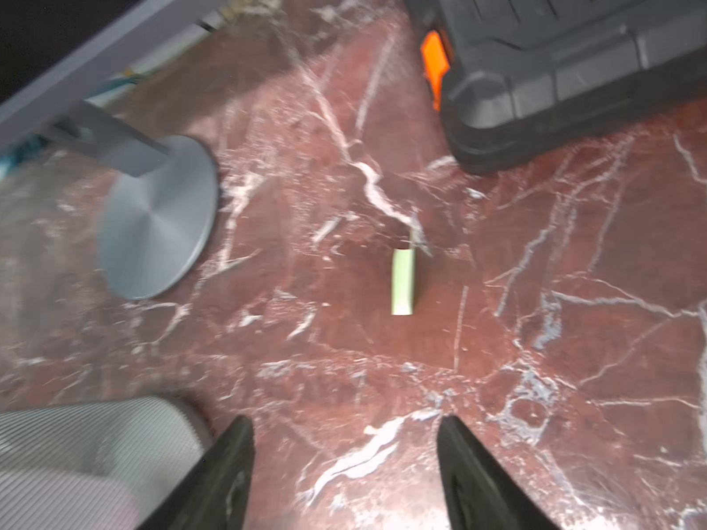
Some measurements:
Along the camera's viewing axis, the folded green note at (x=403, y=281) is 23.0 centimeters out.
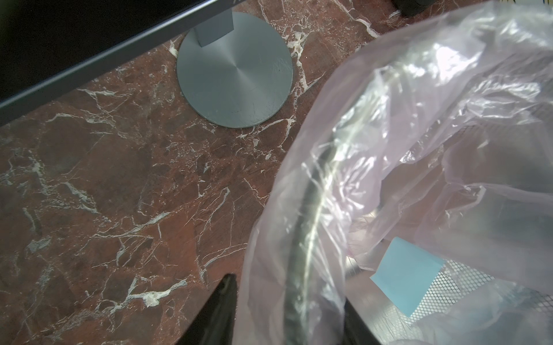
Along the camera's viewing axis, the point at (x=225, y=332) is 7.7 centimeters out.
